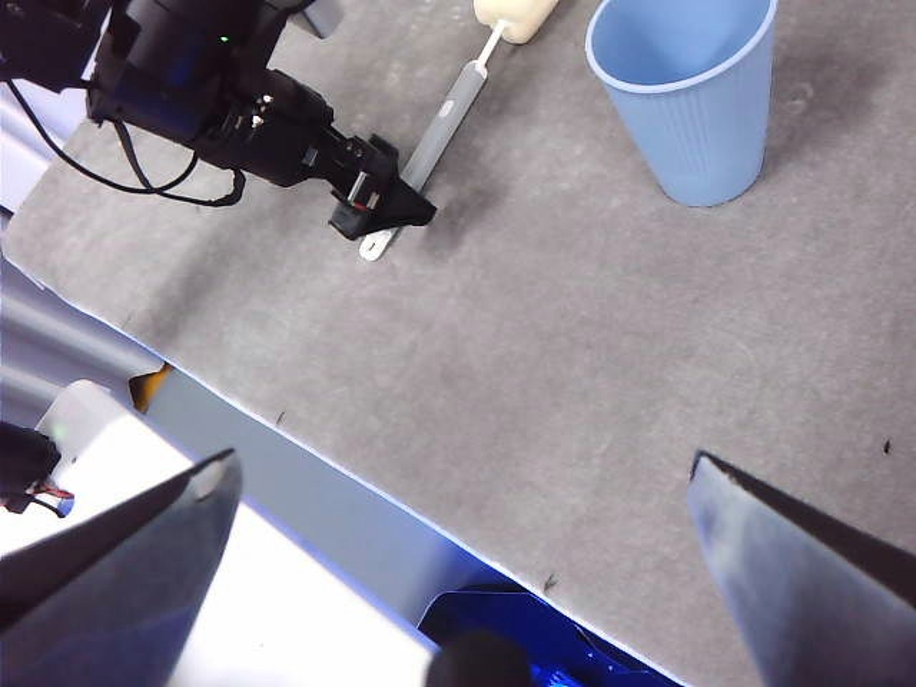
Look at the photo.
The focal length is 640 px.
Question: Identify whether the brush @ (445,128) is left or right of the gripper in the image.
Answer: left

Question: Measured only along the gripper's pointing direction, how far away from the fingertips is the brush @ (445,128)?
Answer: about 37.9 centimetres

Question: Please tell me if, in the camera image, the end effector must shift up or down to be aimed at the brush @ (445,128).
Answer: up

